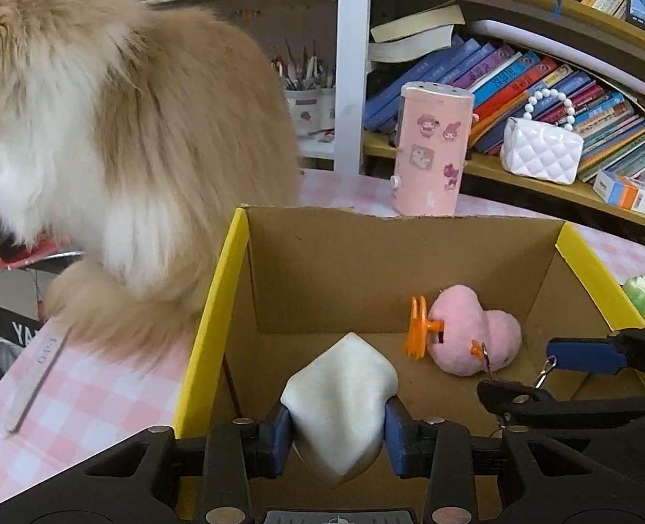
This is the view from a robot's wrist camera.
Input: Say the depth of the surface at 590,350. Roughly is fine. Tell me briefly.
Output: 6 inches, roughly.
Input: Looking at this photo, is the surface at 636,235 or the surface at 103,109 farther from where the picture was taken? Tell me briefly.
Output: The surface at 636,235, by depth.
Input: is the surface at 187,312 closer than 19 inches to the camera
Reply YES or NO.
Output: YES
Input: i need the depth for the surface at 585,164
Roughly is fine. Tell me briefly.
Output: 20 inches.
